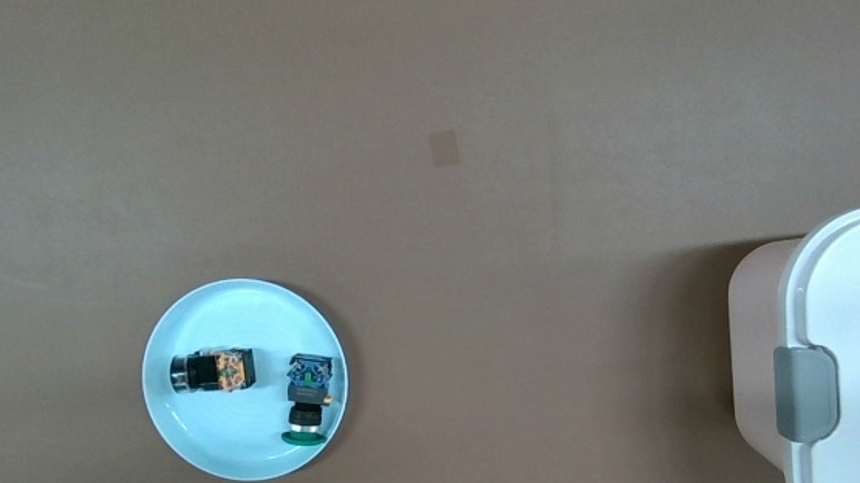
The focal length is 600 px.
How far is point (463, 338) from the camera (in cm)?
54.7
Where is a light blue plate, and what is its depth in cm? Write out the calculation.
Pixel: (225, 431)
Edge pixels: (143, 379), (347, 379)
Span in the image = 347 − 143 = 204 px
Real span ≈ 18.3 cm
Depth = focal length × real span / span in the image = 600 × 18.3 / 204 = 53.8 cm
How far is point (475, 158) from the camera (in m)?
0.53
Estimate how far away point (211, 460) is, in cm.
54.8
